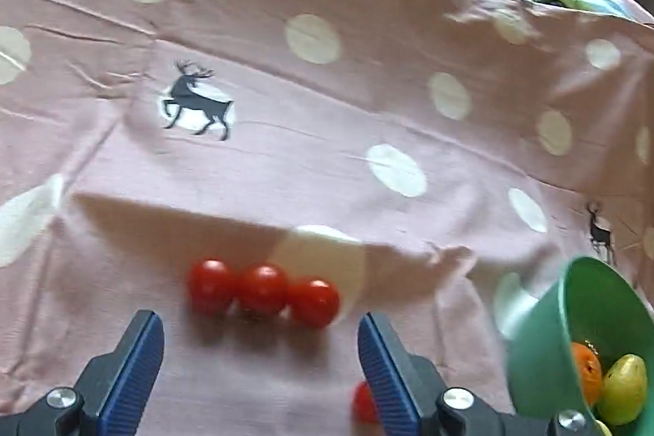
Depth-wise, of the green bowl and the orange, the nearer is the orange.
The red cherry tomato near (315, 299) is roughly 2.8 centimeters across.
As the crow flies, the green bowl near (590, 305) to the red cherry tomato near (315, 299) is 26.6 centimeters.
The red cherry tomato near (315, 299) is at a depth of 21.9 centimeters.
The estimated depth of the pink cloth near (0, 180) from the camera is 22.8 centimeters.
